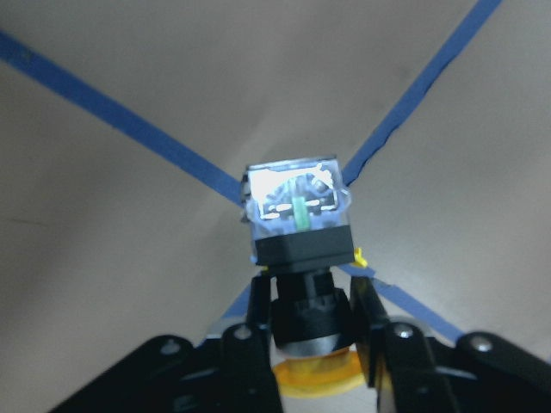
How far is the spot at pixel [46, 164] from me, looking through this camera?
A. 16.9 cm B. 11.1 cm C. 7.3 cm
A. 16.9 cm
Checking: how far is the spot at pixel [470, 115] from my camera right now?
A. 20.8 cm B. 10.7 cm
A. 20.8 cm
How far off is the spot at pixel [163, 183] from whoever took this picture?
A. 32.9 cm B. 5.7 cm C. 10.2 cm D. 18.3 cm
D. 18.3 cm
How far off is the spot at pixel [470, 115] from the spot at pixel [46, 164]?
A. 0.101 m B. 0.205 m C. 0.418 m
B. 0.205 m
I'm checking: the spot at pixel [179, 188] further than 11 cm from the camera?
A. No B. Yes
B. Yes
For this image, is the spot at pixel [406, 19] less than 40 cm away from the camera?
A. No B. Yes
B. Yes
